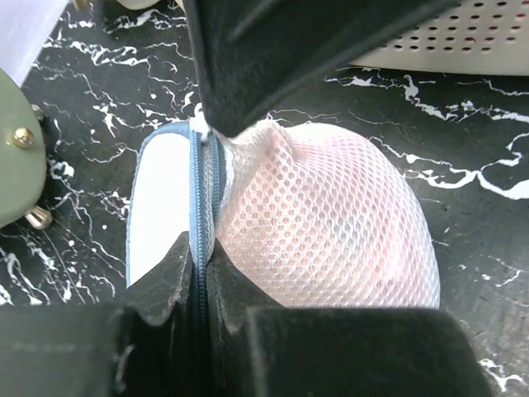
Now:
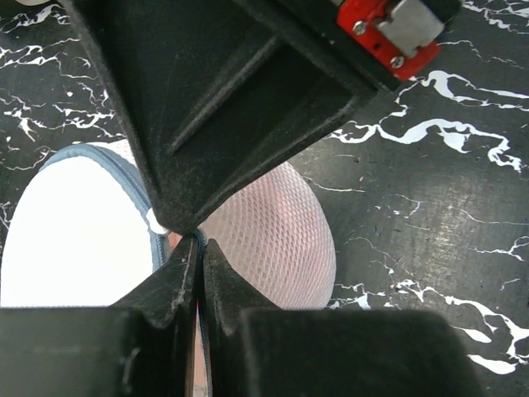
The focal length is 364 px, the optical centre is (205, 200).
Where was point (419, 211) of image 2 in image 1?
[517, 282]
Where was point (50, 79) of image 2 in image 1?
[138, 80]
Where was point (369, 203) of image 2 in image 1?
[452, 259]
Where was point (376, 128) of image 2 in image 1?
[475, 175]
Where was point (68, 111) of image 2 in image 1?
[149, 113]
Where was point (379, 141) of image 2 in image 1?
[477, 191]
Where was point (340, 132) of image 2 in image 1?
[429, 174]
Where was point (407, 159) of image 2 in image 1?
[510, 217]
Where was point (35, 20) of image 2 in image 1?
[135, 23]
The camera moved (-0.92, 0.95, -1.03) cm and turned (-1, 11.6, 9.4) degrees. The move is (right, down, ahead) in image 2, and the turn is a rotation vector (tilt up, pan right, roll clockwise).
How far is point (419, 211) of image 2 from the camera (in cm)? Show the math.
In image 1: (517, 282)
Lens distortion: too large to triangulate
Depth by eye ~ 26.7 cm
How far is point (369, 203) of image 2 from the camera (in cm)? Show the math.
In image 1: (452, 259)
Lens distortion: small
Corrected for the turn = (452, 259) rotated by (1, -11.6, -9.4) degrees = (361, 216)
Disparity in y = 216 - 203 = 13 px
Pixels from centre = 216 - 200 = 16 px
Depth = (focal length * move down - pixels from centre * move ahead) / disparity = (364 * 0.95 - 16 * (-1.03)) / 13 = (345.8 - (-16.48)) / 13 = 362.28 / 13 = 27.9 cm
